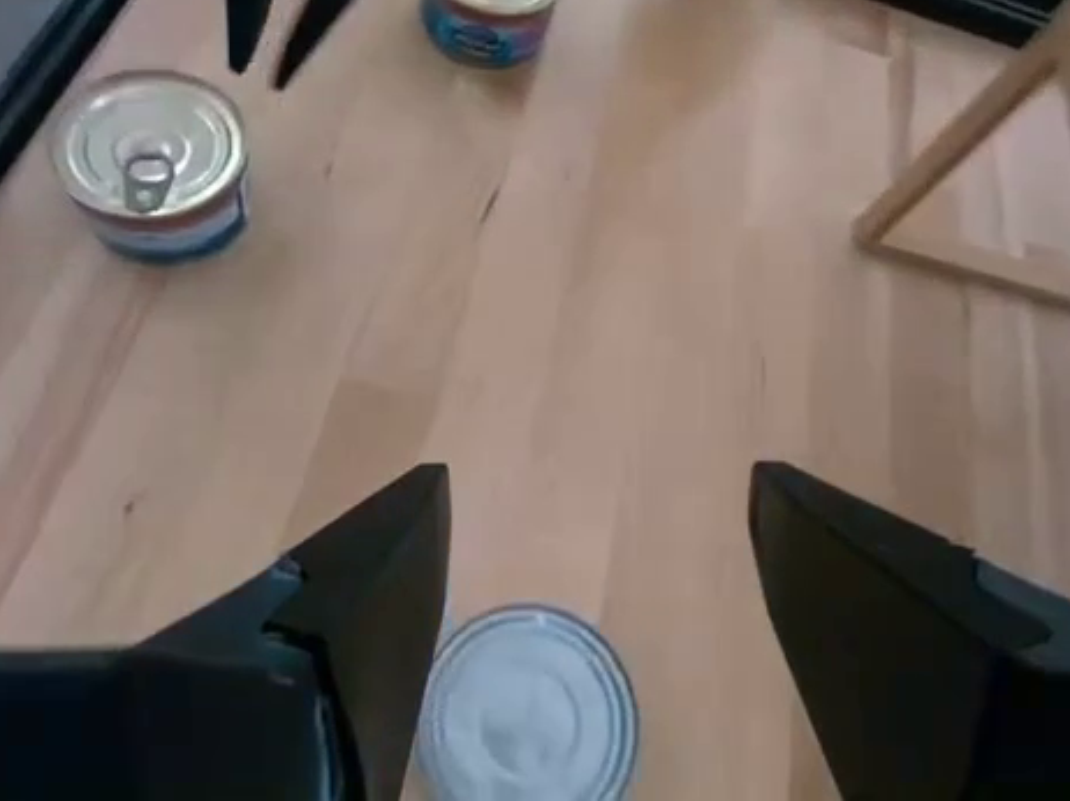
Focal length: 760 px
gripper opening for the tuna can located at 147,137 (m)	0.079
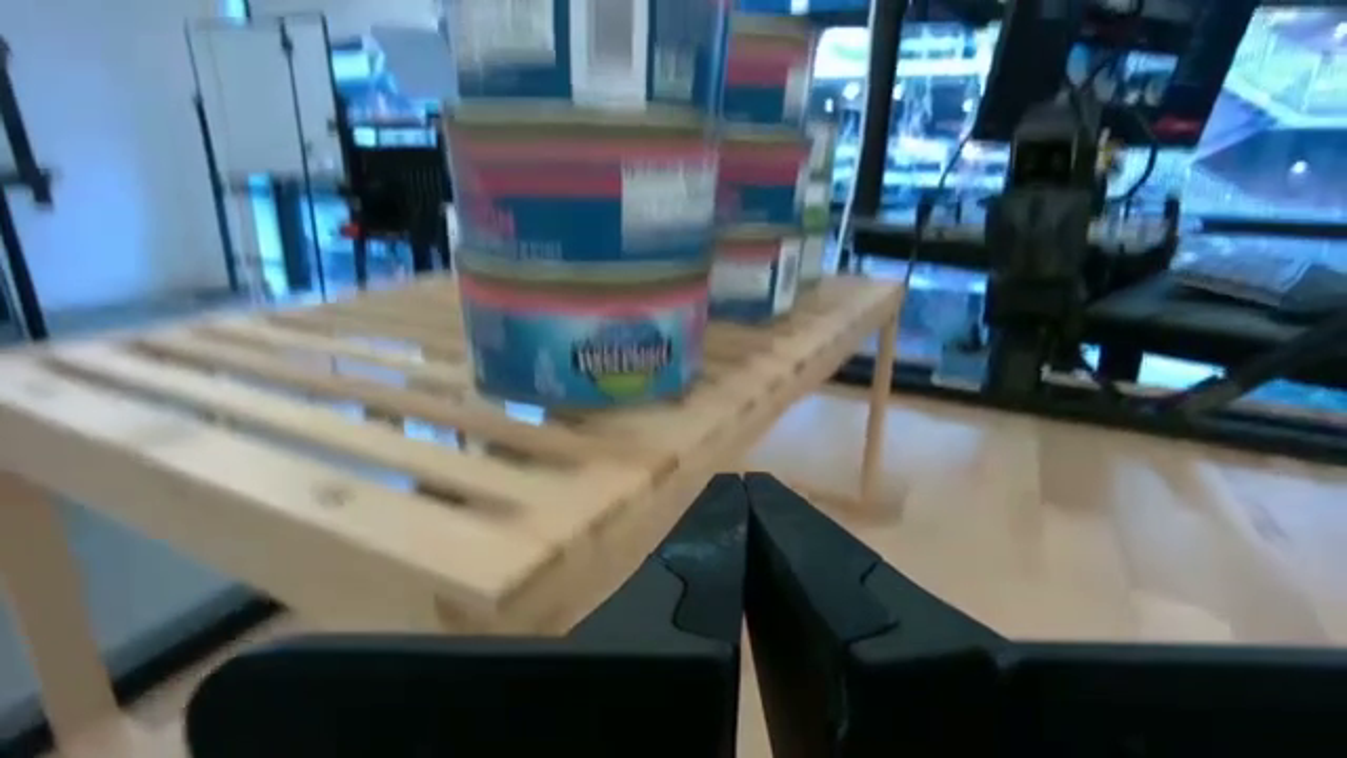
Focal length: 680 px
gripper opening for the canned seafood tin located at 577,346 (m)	0.035
